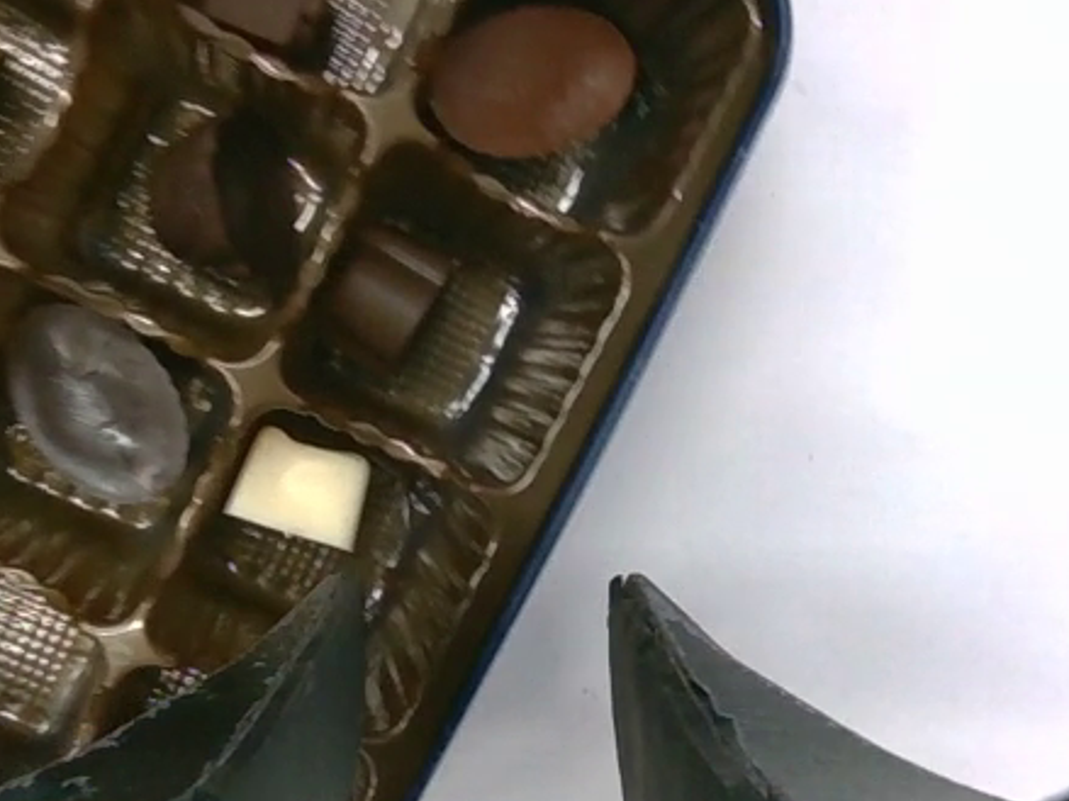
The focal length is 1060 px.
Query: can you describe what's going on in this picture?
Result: a box of assorted chocolates sits at an angle on a white surface, with pieces in some of the compartments of a shiny brown plastic tray. two dark gripper fingers reach in from the bottom, one of them over the box.
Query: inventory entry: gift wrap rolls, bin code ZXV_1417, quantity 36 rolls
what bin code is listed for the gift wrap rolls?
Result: the bin code listed is ZXV_1417.
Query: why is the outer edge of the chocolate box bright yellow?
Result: it isn't yellow, it's dark blue
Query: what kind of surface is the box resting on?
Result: it's resting on a plain white surface.
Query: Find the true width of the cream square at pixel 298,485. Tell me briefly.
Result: Approximately 0.020 m.
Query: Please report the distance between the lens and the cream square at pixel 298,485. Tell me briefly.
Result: Roughly 0.166 m from the viewpoint.
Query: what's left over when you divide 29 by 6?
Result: a remainder of 5
